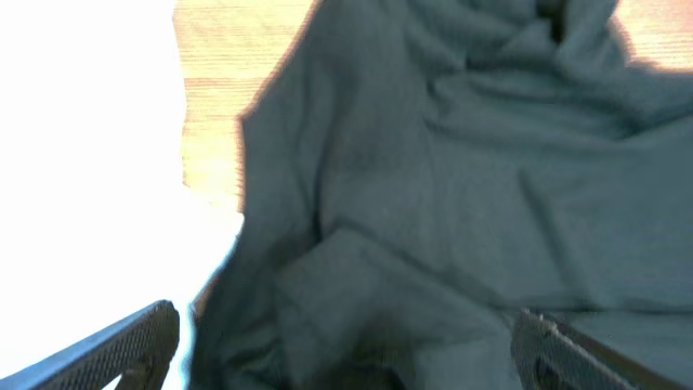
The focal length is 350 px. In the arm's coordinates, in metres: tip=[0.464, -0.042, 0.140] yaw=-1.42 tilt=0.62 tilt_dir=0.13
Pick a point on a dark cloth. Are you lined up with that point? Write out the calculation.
Dark cloth: at (470, 153)
Where the gripper would land, going straight down: (341, 280)
Error right in the image ≈ 0.090 m
Error up in the image ≈ 0.089 m
Image right, in the arm's axes = (cos(yaw), sin(yaw)) = (cos(-1.42), sin(-1.42)) = (0.150, -0.989)
Image up, in the arm's axes = (-sin(yaw), cos(yaw)) = (0.989, 0.150)
Move = error right · image right + error up · image up = 0.090 · (0.150, -0.989) + 0.089 · (0.989, 0.150) = (0.102, -0.076) m
Target = tip + move = (0.464, -0.042) + (0.102, -0.076) = (0.566, -0.118) m
Length of the move = √(0.102² + (-0.076)²) = 0.127 m
Lined up (within 0.02 m)? 0.127 ≥ 0.02, so no
